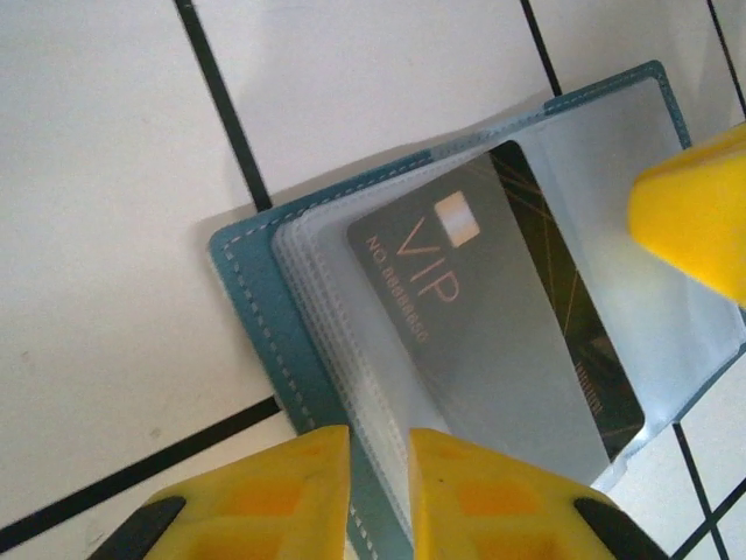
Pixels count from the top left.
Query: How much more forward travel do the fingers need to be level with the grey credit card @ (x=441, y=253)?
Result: Around 2.9 cm.
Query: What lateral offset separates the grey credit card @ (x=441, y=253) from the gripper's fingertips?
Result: 1.4 cm to the right.
